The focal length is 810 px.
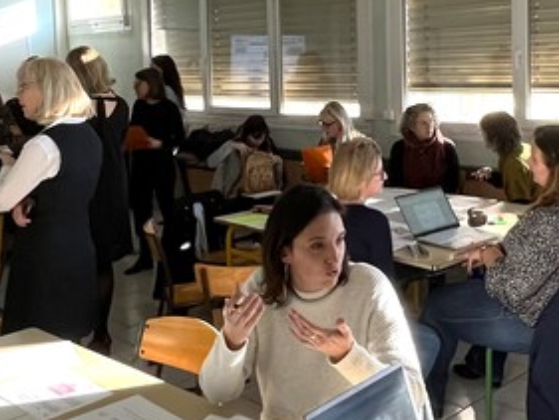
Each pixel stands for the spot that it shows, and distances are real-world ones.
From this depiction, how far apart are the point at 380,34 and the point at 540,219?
371 cm

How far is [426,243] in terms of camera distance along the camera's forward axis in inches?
150

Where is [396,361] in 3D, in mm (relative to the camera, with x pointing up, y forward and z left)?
(-354, 1953, -272)

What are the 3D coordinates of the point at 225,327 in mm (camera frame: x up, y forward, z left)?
(-280, 1940, 130)

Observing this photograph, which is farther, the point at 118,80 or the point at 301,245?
the point at 118,80

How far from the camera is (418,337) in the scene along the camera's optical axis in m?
3.36

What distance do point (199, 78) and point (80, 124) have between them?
5569 millimetres

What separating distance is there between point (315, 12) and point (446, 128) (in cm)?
168

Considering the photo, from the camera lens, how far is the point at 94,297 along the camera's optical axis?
3.00 meters

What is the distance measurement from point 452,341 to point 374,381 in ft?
7.01

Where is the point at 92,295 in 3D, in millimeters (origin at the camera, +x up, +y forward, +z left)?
(-321, 2990, 702)

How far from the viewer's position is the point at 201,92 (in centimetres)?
827

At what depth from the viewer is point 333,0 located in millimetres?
6852

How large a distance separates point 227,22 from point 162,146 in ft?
6.26

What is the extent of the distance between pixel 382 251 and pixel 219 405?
1.43 meters

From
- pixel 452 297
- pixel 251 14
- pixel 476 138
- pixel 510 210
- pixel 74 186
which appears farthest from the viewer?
pixel 251 14

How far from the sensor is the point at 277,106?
24.6 ft

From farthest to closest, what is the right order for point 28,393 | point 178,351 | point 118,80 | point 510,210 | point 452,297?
point 118,80 → point 510,210 → point 452,297 → point 178,351 → point 28,393

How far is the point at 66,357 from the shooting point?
2.27 meters

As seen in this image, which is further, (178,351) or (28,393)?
(178,351)

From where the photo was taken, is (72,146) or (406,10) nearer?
(72,146)

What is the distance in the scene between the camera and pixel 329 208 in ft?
6.82

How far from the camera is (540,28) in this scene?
565 cm
